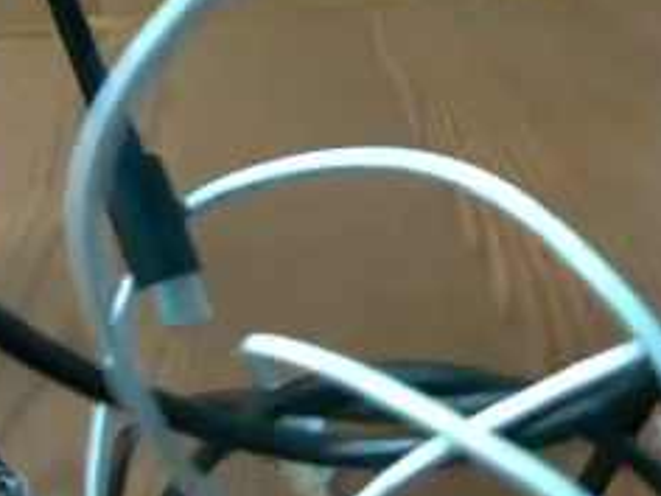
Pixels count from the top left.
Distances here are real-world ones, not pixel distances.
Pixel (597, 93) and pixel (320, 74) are 0.225 m apart.
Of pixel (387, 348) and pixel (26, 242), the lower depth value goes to pixel (387, 348).
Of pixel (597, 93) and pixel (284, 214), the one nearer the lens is pixel (284, 214).
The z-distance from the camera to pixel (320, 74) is 0.757 m.
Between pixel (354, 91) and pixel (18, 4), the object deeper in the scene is pixel (18, 4).
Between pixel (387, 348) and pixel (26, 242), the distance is 0.246 m.
